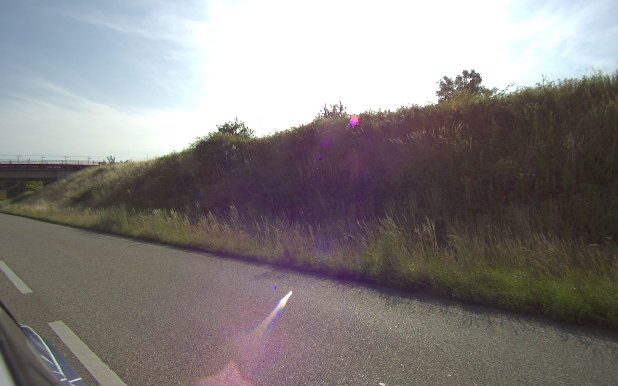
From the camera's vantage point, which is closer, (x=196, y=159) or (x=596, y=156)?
(x=596, y=156)

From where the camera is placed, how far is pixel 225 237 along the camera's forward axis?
10473 mm

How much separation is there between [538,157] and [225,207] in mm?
12225

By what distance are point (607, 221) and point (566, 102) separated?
5702 millimetres

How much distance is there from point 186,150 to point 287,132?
9133mm

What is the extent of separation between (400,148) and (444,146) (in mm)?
1638

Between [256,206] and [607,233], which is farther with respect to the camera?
[256,206]

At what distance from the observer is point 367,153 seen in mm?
13161

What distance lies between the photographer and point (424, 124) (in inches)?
513

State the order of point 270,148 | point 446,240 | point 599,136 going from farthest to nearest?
1. point 270,148
2. point 599,136
3. point 446,240

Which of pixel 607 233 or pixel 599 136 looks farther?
pixel 599 136

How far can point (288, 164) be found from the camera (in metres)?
16.4

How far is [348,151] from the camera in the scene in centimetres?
1443

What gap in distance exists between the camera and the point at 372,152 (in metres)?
13.3

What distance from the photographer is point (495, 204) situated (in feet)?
27.6

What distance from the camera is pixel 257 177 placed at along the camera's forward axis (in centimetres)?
1725

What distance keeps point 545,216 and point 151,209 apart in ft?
66.4

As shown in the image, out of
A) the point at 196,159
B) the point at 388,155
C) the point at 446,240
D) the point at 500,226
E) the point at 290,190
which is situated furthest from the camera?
the point at 196,159

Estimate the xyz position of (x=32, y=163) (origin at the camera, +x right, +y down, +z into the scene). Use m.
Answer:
(-46.10, -4.69, 54.57)

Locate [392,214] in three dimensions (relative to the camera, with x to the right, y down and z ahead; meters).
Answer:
(2.70, 0.68, 9.86)

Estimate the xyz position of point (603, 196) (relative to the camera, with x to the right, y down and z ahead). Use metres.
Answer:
(6.69, 0.09, 7.18)

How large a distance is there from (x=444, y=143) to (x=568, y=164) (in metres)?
4.23

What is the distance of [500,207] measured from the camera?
27.3 ft
